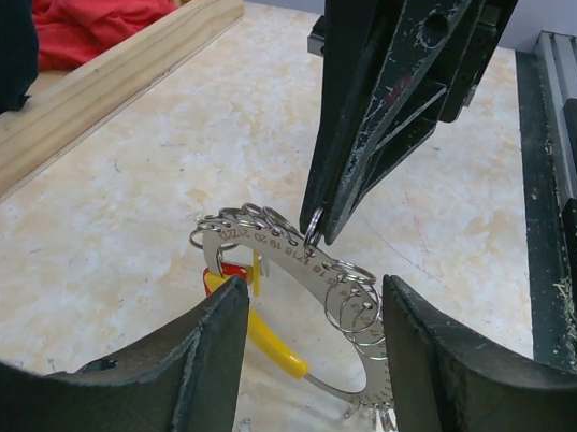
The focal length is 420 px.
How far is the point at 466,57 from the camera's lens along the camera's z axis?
158 mm

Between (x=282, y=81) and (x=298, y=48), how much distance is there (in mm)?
90

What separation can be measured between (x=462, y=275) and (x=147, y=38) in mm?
392

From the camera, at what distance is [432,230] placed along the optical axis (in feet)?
1.119

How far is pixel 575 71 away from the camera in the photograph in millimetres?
546

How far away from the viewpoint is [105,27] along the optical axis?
18.61 inches

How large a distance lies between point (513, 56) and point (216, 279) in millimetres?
571

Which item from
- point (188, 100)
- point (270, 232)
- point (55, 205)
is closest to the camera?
point (270, 232)

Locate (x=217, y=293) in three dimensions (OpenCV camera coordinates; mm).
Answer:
(-21, 23, 125)

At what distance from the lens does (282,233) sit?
0.166 metres

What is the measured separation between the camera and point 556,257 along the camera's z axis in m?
0.344

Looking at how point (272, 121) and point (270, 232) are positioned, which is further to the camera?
point (272, 121)

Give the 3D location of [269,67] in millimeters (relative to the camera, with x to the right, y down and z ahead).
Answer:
(-23, -183, 527)

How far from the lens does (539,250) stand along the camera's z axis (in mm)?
348

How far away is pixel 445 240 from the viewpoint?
1.097 feet

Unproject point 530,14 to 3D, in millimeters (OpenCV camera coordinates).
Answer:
(363, -303, 617)

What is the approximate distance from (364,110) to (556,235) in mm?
313

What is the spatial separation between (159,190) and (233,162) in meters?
0.072

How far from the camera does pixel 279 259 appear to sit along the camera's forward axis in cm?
17.3

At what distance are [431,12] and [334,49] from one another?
0.103 feet

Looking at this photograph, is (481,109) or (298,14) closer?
(481,109)

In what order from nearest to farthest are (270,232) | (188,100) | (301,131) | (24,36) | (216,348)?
(216,348), (270,232), (24,36), (301,131), (188,100)

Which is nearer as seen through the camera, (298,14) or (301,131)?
(301,131)
